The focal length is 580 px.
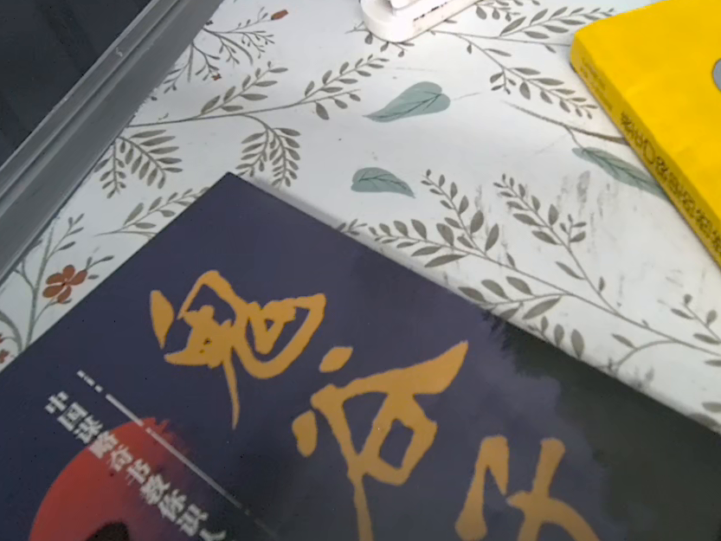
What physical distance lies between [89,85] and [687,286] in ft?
0.94

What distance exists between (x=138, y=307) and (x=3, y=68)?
202 mm

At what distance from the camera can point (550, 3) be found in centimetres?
23.9

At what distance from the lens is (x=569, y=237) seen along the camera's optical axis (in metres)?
0.17

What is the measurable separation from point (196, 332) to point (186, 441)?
2.7cm

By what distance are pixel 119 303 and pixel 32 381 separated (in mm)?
26

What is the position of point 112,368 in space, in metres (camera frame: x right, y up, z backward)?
(-0.062, -0.023, -0.159)

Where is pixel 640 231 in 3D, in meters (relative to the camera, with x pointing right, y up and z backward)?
(0.086, 0.011, -0.171)

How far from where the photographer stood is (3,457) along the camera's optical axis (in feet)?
0.49

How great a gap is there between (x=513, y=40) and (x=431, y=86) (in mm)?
41

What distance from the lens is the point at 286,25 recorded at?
0.26 meters

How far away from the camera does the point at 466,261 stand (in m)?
0.18

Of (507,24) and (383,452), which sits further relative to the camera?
(507,24)

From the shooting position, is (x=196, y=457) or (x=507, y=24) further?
(x=507, y=24)

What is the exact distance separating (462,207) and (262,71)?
0.361ft

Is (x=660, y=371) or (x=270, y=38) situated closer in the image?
(x=660, y=371)

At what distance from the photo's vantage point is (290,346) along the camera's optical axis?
0.15 meters

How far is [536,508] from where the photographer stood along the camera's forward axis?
0.409 feet

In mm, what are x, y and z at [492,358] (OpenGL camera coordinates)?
(33, -20, -143)

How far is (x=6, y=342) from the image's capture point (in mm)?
191

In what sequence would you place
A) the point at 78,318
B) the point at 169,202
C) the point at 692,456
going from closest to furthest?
the point at 692,456
the point at 78,318
the point at 169,202

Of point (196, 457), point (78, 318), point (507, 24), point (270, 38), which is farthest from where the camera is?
point (270, 38)

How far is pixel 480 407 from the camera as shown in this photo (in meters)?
0.14
